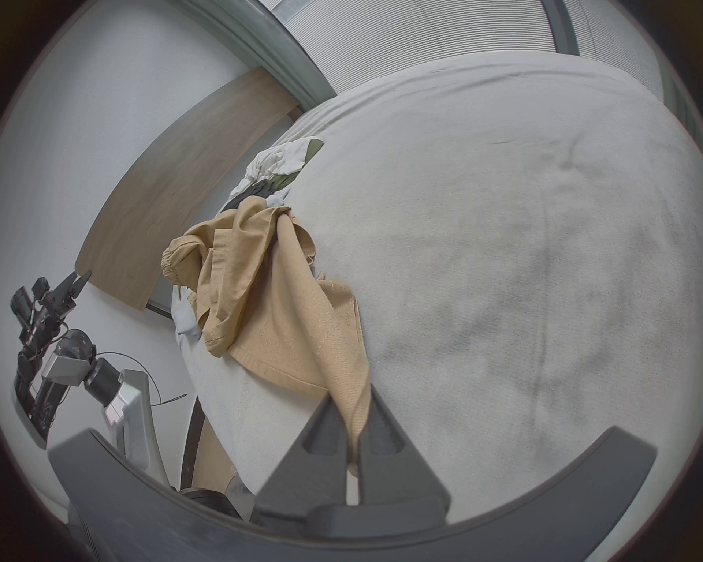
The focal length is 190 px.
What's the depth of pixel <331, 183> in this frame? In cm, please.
Close to 28.8 centimetres.
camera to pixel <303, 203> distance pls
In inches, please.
Roughly 12.0 inches from the viewpoint.
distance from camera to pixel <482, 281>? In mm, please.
Maybe 115 millimetres.
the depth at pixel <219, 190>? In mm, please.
775 millimetres from the camera.
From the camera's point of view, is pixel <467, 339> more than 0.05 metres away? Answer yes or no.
Yes
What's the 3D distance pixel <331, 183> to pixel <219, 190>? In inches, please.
Somewhere around 33.3 inches.
